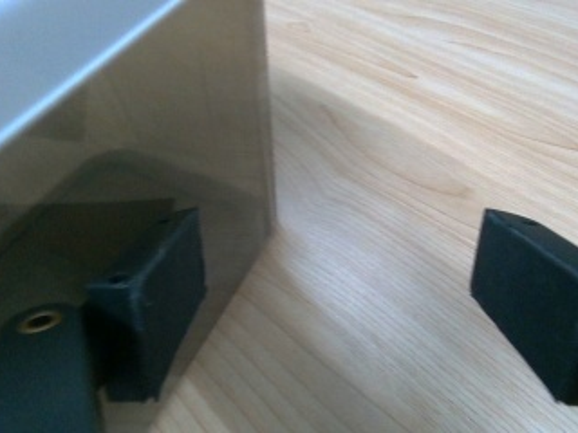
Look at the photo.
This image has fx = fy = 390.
Distance between the point at (x=396, y=150) and the point at (x=537, y=296) please
(A) 8 centimeters (B) 24 centimeters (C) 14 centimeters (D) 43 centimeters
Answer:
(C)
is the point at (x=457, y=322) behind the point at (x=537, y=296) depth-wise
(A) Yes (B) No
Answer:
(A)
How much distance separates the camera from the point at (x=307, y=168)?
(A) 20 centimeters (B) 8 centimeters (C) 13 centimeters (D) 31 centimeters
Answer:
(A)
how much farther is the point at (x=396, y=150) compared to the point at (x=230, y=311)
(A) 8 centimeters (B) 14 centimeters (C) 4 centimeters
Answer:
(C)
